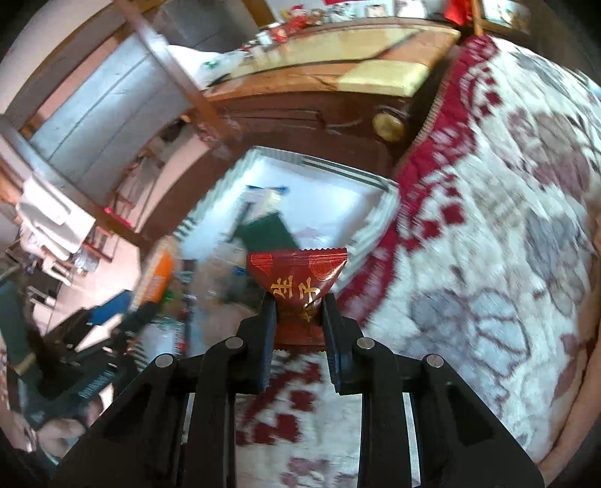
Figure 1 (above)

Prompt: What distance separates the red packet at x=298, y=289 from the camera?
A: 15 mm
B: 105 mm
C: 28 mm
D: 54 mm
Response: B

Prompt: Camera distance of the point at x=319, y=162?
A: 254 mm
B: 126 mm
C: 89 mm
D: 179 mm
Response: A

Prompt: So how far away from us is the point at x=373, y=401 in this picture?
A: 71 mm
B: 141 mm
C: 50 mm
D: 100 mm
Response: C

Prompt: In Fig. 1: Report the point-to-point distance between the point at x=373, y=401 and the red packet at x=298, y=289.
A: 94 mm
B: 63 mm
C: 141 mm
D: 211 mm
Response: B

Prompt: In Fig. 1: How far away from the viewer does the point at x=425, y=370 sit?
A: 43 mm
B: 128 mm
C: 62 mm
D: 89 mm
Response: C

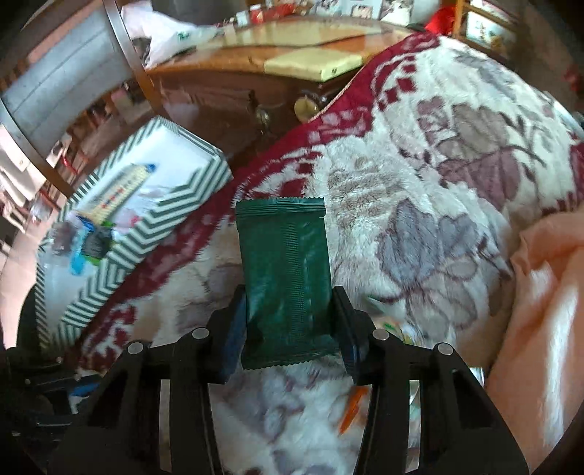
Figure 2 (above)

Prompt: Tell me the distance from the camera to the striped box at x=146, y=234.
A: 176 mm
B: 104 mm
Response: A

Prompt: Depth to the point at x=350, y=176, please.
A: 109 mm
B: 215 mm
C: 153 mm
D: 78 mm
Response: B

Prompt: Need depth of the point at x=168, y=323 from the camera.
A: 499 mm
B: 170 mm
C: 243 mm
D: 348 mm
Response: B

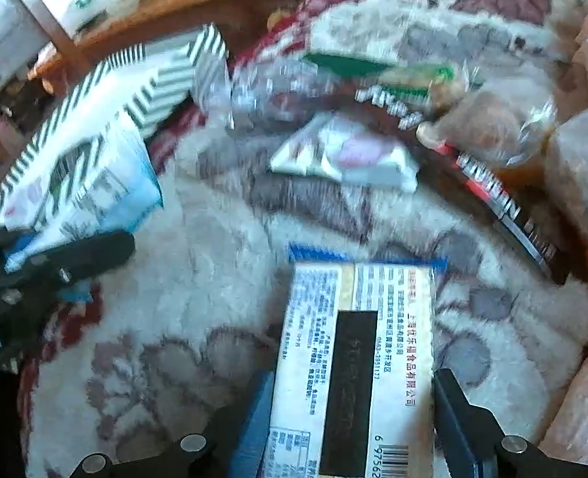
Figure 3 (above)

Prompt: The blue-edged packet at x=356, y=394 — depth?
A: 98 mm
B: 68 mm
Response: A

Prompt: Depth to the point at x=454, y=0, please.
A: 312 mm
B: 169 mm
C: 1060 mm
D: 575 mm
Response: A

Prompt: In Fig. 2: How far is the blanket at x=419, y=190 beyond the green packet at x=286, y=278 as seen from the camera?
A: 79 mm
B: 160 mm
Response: A

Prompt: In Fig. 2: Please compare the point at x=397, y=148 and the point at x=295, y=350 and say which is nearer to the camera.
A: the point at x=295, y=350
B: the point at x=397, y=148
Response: A

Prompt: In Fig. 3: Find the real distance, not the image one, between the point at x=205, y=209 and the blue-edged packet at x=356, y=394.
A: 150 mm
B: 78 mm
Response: A

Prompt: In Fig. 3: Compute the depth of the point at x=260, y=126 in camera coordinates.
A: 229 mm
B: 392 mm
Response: A

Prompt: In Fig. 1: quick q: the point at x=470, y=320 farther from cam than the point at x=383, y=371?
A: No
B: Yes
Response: B

